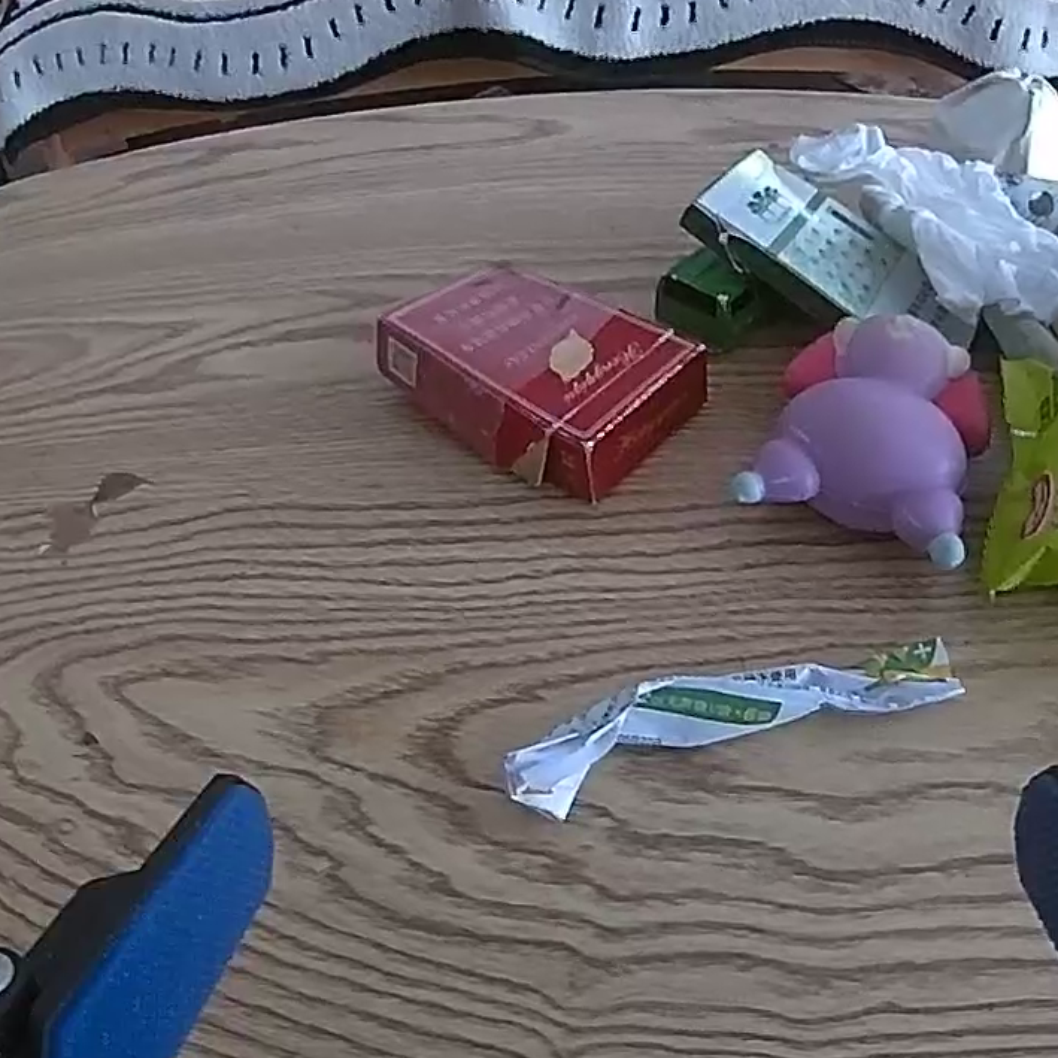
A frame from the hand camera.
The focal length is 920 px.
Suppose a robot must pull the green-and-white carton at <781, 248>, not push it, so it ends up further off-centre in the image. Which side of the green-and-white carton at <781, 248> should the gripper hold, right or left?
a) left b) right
b) right
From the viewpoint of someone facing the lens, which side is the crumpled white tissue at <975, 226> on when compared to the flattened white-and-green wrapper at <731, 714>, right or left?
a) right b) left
b) left
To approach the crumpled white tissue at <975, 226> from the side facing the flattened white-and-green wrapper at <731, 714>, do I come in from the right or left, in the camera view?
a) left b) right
a) left
